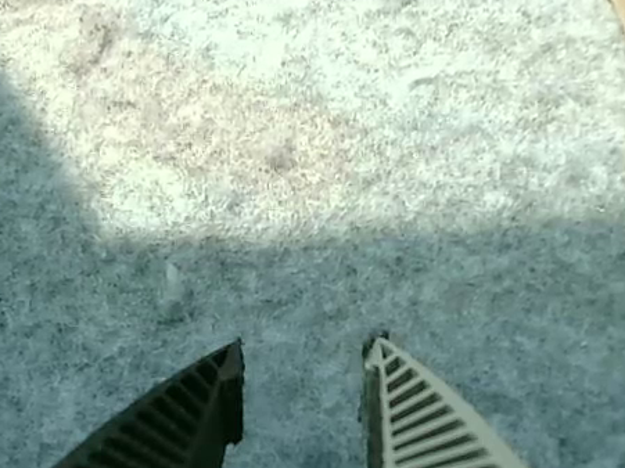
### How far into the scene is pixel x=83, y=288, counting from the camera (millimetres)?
That's 161mm.

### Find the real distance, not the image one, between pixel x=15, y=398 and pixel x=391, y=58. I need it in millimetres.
131mm

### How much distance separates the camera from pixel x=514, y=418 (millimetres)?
The camera is 137mm from pixel x=514, y=418.

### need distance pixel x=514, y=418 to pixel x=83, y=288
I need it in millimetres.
About 110mm apart.

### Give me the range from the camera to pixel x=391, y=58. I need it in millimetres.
Pixel x=391, y=58 sits about 163mm away.

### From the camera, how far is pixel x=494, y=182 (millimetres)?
Depth: 151mm.

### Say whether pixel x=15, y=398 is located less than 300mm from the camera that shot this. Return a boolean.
True

